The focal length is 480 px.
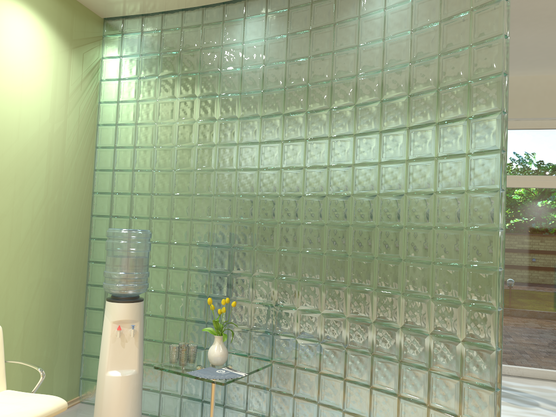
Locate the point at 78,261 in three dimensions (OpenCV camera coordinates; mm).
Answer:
(-1684, 451, 4064)

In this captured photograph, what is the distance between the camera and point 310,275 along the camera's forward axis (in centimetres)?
333

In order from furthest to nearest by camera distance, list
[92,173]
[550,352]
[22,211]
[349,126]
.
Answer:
1. [550,352]
2. [92,173]
3. [22,211]
4. [349,126]

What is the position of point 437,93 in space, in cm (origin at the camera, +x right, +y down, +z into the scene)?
(92, -66, 277)

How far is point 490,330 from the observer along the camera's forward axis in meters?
2.43

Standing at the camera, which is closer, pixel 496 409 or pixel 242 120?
pixel 496 409

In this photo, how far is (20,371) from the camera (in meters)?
3.50

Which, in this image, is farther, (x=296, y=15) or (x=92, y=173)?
(x=92, y=173)

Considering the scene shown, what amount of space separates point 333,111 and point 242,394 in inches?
84.9

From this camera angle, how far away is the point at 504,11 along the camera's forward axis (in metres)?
2.47

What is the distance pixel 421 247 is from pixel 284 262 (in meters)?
1.04

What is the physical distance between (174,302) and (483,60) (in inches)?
110

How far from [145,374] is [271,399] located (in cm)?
116

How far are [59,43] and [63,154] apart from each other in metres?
0.87

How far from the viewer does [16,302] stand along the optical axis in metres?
3.44

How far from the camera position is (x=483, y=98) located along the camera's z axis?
8.35 ft

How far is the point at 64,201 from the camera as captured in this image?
3.88 meters

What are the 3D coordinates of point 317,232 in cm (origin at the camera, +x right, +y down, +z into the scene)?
(27, 17, 332)

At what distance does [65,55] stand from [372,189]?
266 centimetres

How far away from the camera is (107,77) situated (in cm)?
423

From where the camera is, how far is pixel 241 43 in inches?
148

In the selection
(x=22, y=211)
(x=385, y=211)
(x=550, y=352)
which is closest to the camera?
(x=385, y=211)

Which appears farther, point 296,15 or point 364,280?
point 296,15
